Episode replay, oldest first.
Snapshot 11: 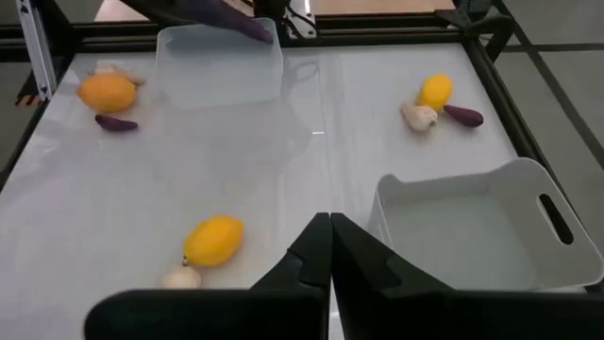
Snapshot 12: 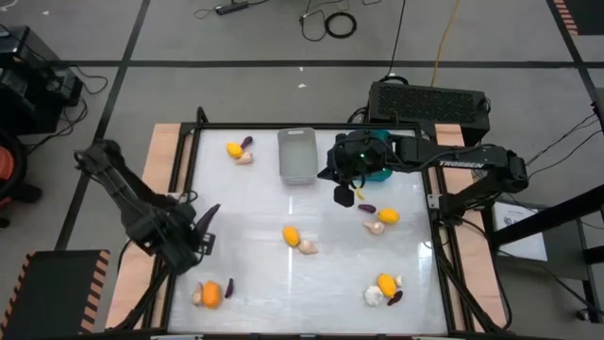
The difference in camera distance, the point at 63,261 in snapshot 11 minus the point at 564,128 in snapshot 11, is -47.2 inches.
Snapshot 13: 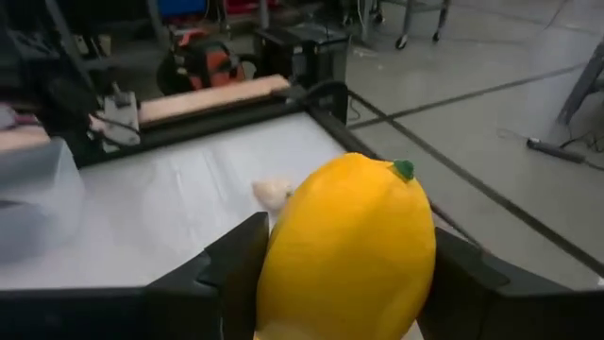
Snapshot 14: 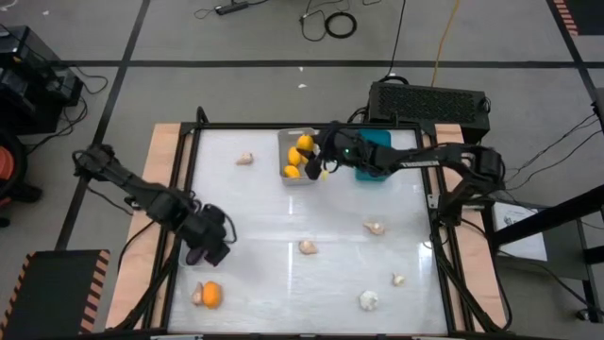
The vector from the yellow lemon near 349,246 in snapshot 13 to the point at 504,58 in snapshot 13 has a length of 152.1 inches.
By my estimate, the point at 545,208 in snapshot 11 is 13.7 inches from the camera.
